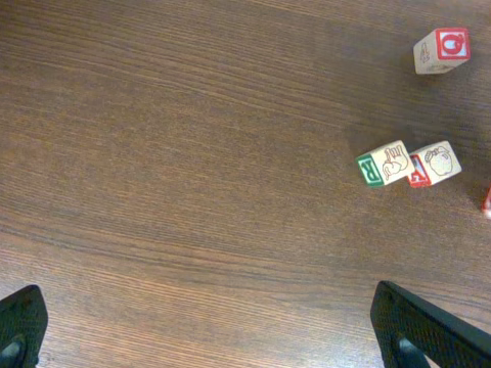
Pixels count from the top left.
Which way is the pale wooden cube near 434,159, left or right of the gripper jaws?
Right.
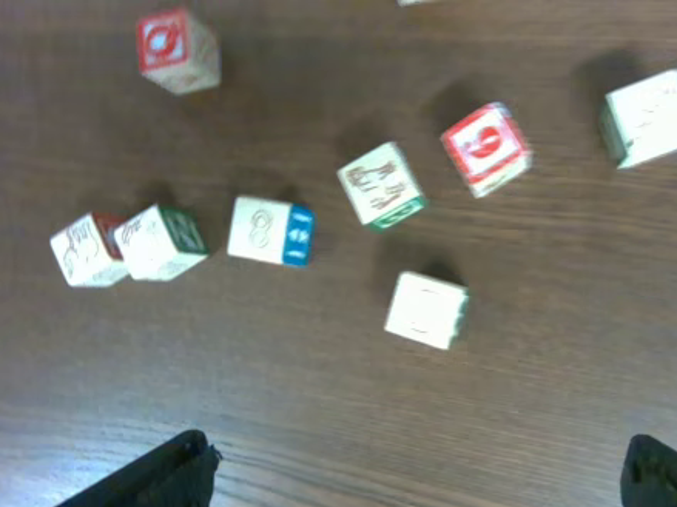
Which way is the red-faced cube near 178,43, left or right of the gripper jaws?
Left.
